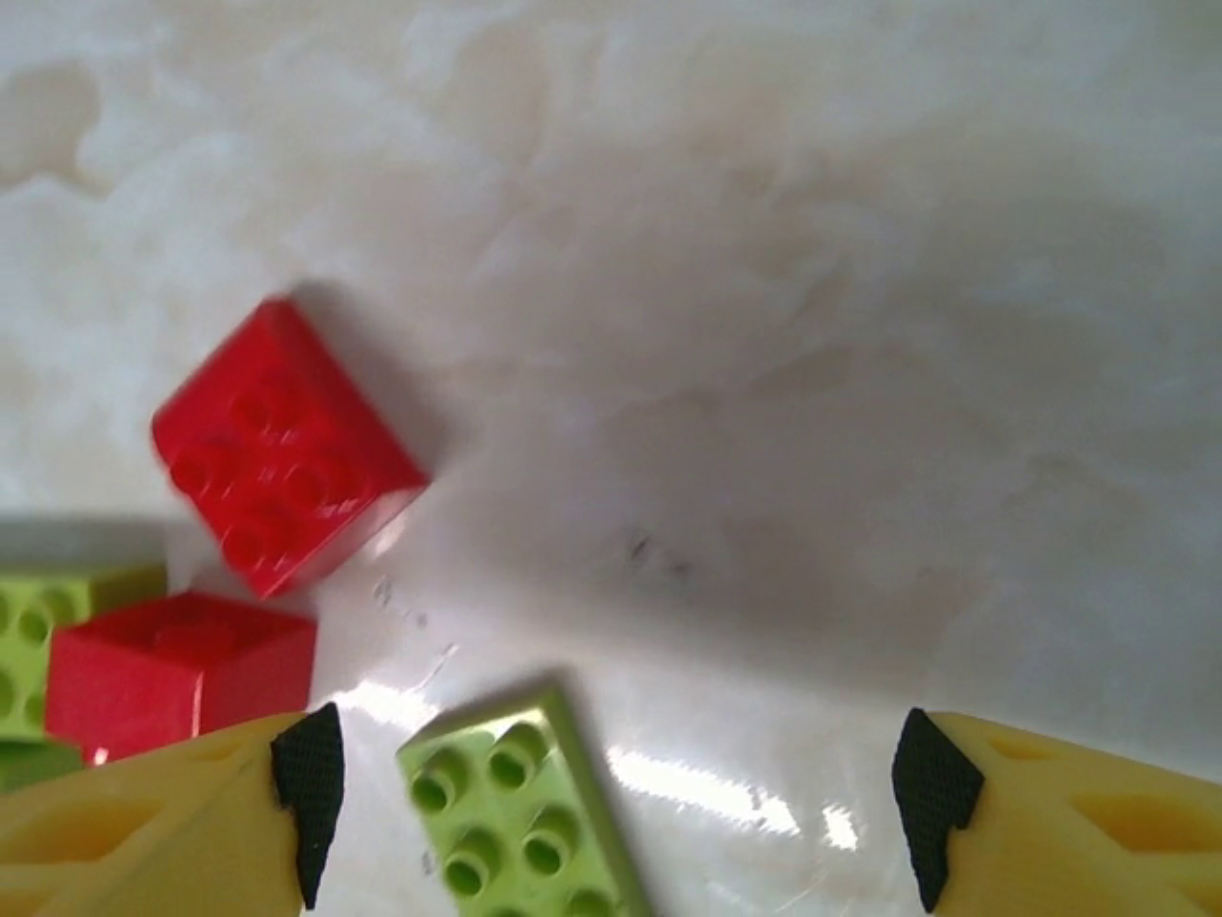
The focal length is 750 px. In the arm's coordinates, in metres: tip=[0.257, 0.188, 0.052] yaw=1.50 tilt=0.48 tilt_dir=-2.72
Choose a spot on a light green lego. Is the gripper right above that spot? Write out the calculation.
Light green lego: at (508, 814)
Going straight down, the gripper lands at: (671, 653)
Error right in the image ~ -0.028 m
Error up in the image ~ -0.029 m
Image right, in the arm's axes = (cos(yaw), sin(yaw)) = (cos(1.50), sin(1.50)) = (0.071, 0.997)
Image up, in the arm's axes = (-sin(yaw), cos(yaw)) = (-0.997, 0.071)
Move = error right * image right + error up * image up = -0.028 * (0.071, 0.997) + (-0.029) * (-0.997, 0.071) = (0.027, -0.030) m
Goal = tip + move = (0.257, 0.188) + (0.027, -0.030) = (0.284, 0.158) m
Distance to move = sqrt(0.027**2 + (-0.030)**2) = 0.040 m
Lined up (within 0.02 m)? 0.040 >= 0.02, so no
